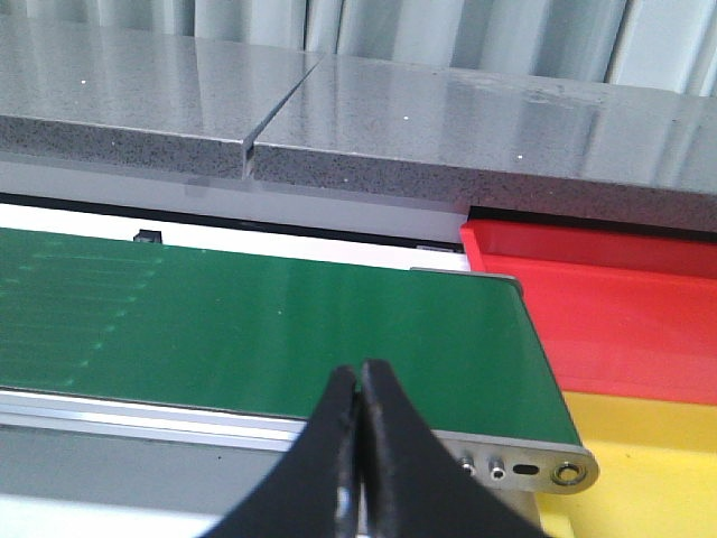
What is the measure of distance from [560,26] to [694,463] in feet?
2.77

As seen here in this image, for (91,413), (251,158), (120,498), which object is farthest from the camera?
(251,158)

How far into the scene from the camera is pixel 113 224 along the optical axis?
0.54 m

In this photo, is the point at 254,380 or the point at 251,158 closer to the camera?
the point at 254,380

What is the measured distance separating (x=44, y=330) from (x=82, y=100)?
1.230ft

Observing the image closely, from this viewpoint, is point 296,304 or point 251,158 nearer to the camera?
point 296,304

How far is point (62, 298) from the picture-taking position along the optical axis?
30.7cm

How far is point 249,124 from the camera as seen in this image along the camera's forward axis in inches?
21.73

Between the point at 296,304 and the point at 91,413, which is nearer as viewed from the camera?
the point at 91,413

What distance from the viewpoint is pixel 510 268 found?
1.730 ft

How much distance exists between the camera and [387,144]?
21.40 inches

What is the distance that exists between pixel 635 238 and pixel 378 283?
0.31 m

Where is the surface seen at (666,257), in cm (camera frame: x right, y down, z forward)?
(29.2, 0.0, 53.1)

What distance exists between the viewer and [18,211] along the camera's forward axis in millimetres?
546

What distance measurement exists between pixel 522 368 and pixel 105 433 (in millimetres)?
203

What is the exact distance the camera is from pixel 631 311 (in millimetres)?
481

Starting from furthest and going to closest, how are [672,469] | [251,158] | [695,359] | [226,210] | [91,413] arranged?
[226,210] → [251,158] → [695,359] → [672,469] → [91,413]

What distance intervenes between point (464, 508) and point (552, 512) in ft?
0.73

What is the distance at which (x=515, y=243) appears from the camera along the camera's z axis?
1.767ft

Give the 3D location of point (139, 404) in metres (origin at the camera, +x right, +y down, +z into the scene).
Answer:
(-0.098, 0.065, 0.244)

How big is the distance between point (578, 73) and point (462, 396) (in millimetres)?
903

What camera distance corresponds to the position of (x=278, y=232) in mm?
561

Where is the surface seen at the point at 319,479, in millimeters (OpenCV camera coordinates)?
(-6, 29, 73)
